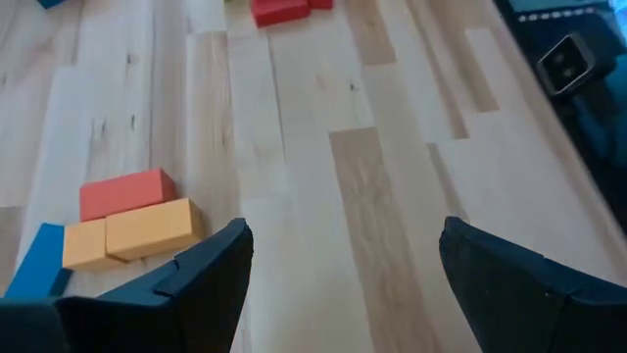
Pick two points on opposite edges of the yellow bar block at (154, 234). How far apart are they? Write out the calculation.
Physical size ≈ 3.5 cm
Endpoints: (148, 207), (158, 252)
Size in pixels = √((158 − 148)² + (252 − 207)²) = 46 px
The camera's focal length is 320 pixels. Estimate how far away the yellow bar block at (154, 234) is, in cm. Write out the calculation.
Depth = focal length × physical size ÷ size in pixels = 320 × 3.5 ÷ 46 = 24.3 cm
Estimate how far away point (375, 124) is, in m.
0.31
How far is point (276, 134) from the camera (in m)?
0.30
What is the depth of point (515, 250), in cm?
8.0
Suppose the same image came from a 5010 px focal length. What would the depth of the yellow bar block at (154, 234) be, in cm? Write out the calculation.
Depth = focal length × physical size ÷ size in pixels = 5010 × 3.5 ÷ 46 = 381.2 cm
